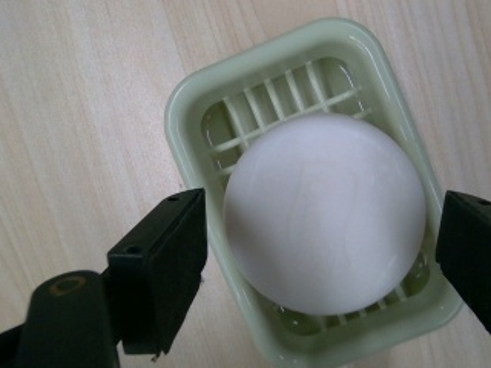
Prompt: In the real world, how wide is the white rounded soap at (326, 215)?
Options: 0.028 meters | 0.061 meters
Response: 0.061 meters

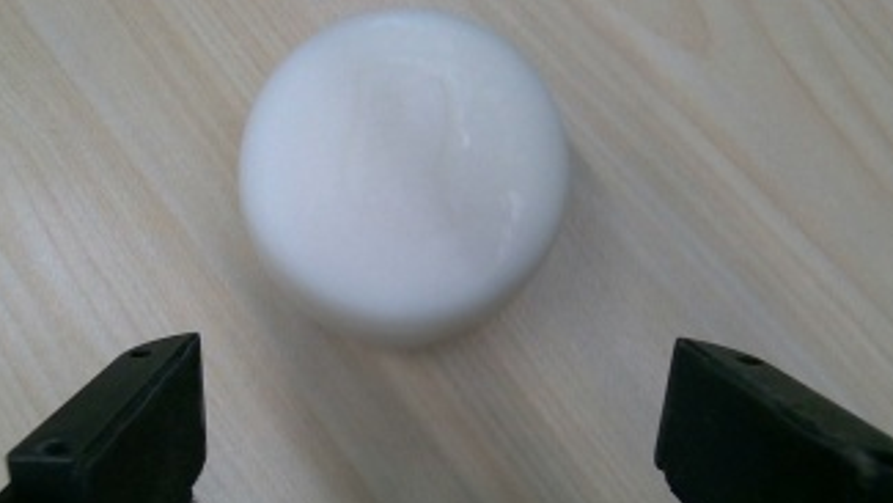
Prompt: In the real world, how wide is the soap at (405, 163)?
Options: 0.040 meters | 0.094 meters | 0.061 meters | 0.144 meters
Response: 0.061 meters

